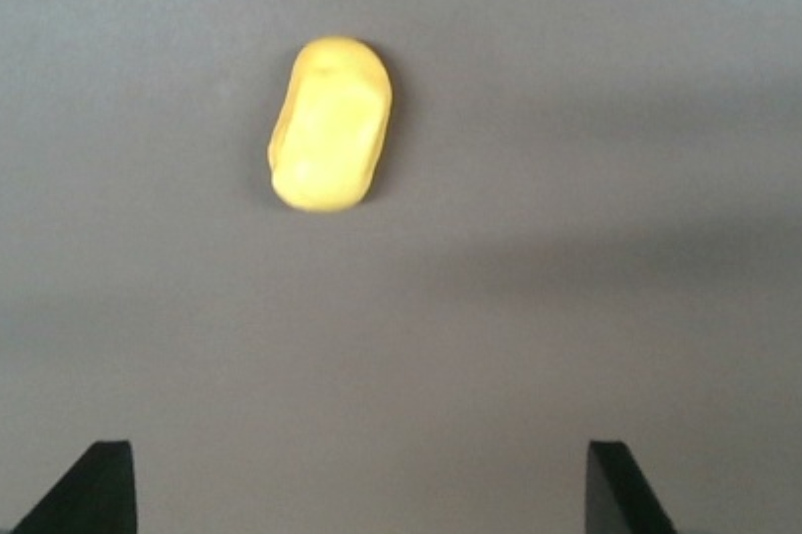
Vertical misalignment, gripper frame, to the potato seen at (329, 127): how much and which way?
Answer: 80 mm up in the wrist view.
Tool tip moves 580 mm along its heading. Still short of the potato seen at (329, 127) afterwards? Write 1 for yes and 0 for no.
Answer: 0
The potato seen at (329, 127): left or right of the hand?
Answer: I'm going with left.
